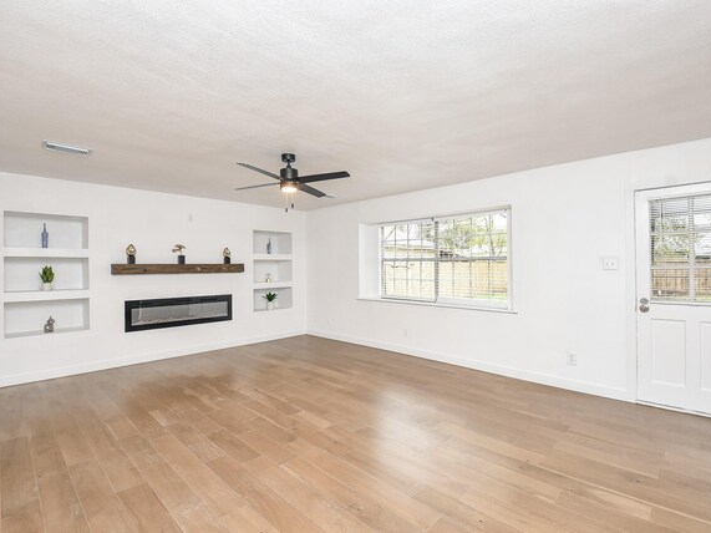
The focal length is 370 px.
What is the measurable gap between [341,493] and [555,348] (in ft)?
9.99

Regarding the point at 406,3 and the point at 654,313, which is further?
the point at 654,313

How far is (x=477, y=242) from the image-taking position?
5.12 m

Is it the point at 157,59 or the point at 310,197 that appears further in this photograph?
the point at 310,197

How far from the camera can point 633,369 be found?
357 centimetres

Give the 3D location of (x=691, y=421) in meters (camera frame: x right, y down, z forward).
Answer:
(2.95, 1.36, 3.12)

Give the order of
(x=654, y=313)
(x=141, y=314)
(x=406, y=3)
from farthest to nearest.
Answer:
(x=141, y=314) → (x=654, y=313) → (x=406, y=3)

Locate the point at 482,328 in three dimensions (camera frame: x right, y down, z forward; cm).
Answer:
(167, 81, 476)

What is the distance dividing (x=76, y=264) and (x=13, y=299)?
2.79 feet

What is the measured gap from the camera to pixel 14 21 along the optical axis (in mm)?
1742

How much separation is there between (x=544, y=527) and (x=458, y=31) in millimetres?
2556

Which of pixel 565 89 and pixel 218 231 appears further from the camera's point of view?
pixel 218 231

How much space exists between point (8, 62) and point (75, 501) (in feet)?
8.29

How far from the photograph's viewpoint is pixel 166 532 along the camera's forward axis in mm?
1931

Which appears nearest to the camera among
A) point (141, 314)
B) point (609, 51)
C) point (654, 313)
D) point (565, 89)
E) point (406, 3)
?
point (406, 3)

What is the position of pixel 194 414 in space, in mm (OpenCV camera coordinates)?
(-1493, 1377, 3476)

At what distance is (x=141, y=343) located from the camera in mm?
5419

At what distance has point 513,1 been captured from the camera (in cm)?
158

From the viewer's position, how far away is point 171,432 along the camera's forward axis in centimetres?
309

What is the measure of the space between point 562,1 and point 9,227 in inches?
245

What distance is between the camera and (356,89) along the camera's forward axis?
2.35 metres

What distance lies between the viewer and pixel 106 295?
5128mm

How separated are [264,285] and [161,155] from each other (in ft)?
11.2
